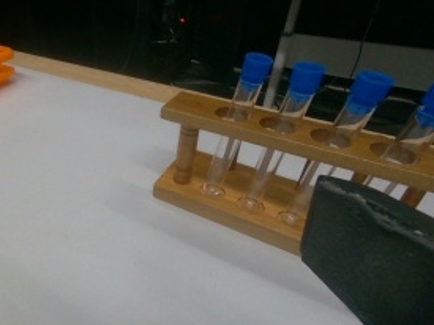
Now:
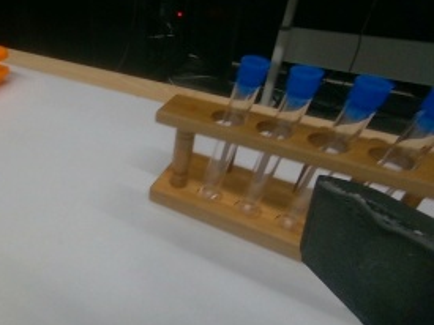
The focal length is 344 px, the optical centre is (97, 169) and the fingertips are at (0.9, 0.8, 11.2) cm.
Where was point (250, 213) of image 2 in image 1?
[253, 209]
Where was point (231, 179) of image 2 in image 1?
[234, 176]
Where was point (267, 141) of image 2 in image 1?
[270, 135]
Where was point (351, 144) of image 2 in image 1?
[353, 139]
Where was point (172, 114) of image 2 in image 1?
[176, 110]
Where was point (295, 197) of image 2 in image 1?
[297, 194]
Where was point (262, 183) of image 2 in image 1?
[265, 181]
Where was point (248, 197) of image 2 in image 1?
[251, 194]
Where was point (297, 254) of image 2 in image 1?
[298, 253]
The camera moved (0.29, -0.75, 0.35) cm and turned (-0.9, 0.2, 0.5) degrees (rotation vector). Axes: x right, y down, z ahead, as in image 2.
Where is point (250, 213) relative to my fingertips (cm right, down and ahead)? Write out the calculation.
Match in image 1: (253, 209)
Lens distortion: small
Without the rotation = (253, 209) rotated by (0.9, -0.2, -0.5) degrees = (252, 202)
Shift in y = 202 − 213 = -11 px
Pixels from centre = 202 − 169 = 33 px
Depth = (focal length × move down − pixels from centre × move ahead) ÷ shift = (344 × (-0.75) − 33 × 0.35) ÷ (-11) = (-258 − 11.55) ÷ (-11) = -269.55 ÷ (-11) = 24.5 cm
Right of the camera = (x − centre x) × depth ÷ focal length = (250 − 97) × 24.5 ÷ 344 = 10.9 cm
Down from the camera = (y − centre y) × depth ÷ focal length = (213 − 169) × 24.5 ÷ 344 = 3.1 cm
From the fingertips = (right, down, depth) − fingertips = (10.9, 3.1, 24.5) − (0.9, 0.8, 11.2) = (10.0, 2.3, 13.3) cm
Between the fingers? no
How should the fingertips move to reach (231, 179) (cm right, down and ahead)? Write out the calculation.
Match in image 1: (234, 176)
Lens distortion: small, but the shift is too small to rely on once the turn is undone
Depth by eye ≈ 28.5 cm
Right of the camera = (x − centre x) × depth ÷ focal length = (231 − 97) × 28.5 ÷ 344 = 11.1 cm
Down from the camera = (y − centre y) × depth ÷ focal length = (179 − 169) × 28.5 ÷ 344 = 0.8 cm
From the fingertips = (right, down, depth) − fingertips = (11.1, 0.8, 28.5) − (0.9, 0.8, 11.2) = (10.2, 0.0, 17.3) cm
Between the fingers? no
